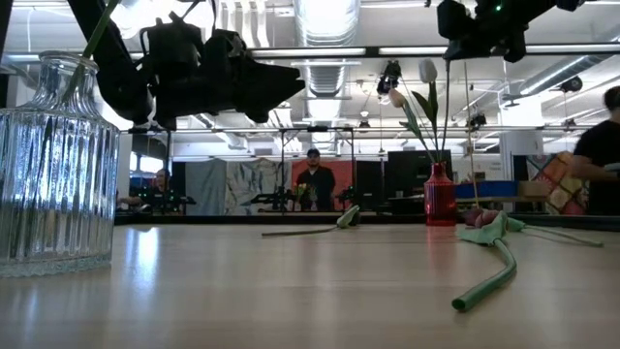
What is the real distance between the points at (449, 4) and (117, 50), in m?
0.50
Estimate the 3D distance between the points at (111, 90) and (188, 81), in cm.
9.5
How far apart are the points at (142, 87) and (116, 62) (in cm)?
4.5
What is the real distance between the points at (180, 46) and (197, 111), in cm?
9.5
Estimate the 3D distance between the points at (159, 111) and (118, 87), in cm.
5.8
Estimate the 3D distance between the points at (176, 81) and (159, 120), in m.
0.06
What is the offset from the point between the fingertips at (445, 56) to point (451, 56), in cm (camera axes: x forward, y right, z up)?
-2.2, 0.4, -0.8
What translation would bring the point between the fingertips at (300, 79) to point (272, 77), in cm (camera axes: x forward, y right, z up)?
-2.6, -3.6, -0.5
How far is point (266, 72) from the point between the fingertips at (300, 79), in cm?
5.1
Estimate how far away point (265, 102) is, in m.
0.47
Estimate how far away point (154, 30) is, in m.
0.46
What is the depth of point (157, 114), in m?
0.46
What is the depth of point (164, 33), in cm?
45.0
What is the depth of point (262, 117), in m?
0.51
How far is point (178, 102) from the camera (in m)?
0.45
